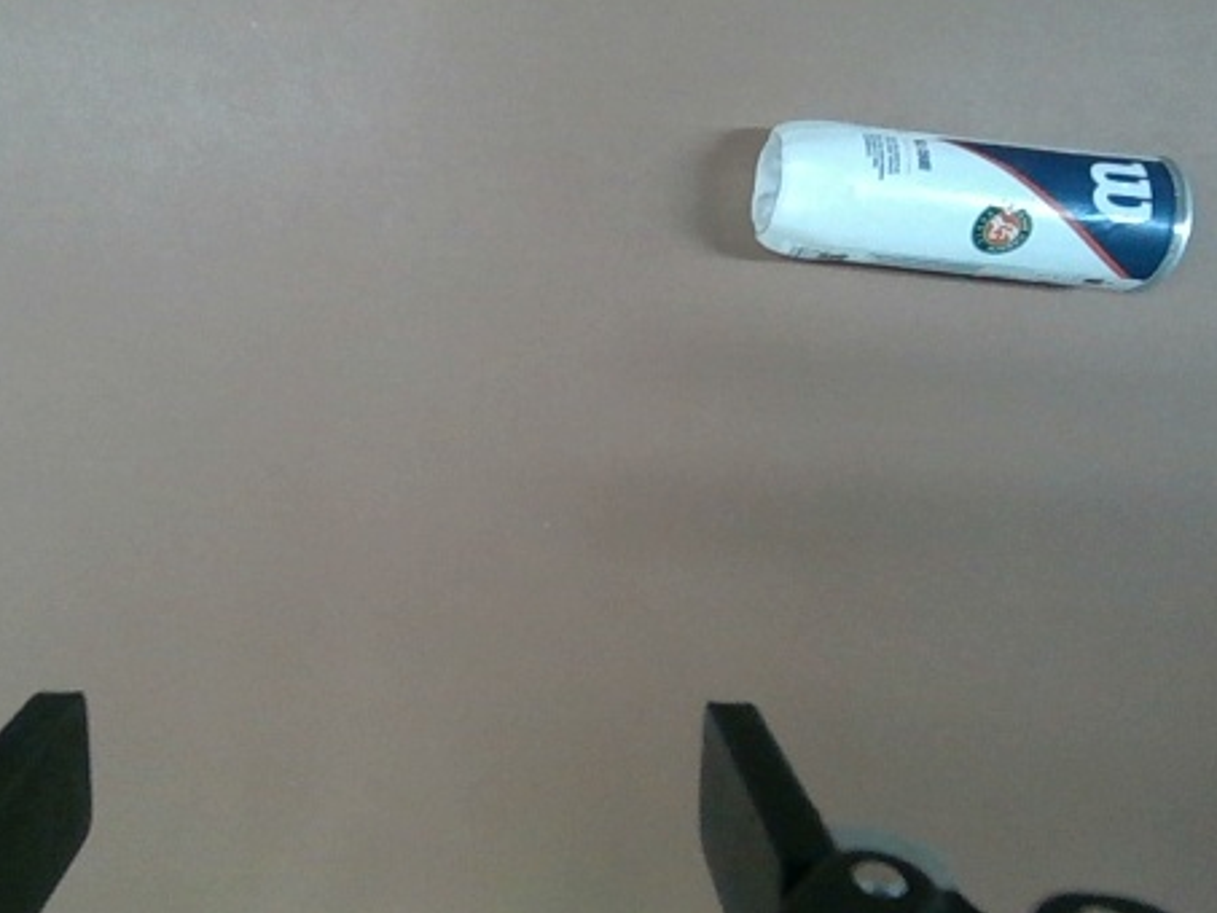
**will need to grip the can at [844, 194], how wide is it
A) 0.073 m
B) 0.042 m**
A

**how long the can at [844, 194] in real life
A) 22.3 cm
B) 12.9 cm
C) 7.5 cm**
A

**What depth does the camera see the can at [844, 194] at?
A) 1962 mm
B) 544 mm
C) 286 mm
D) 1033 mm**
B

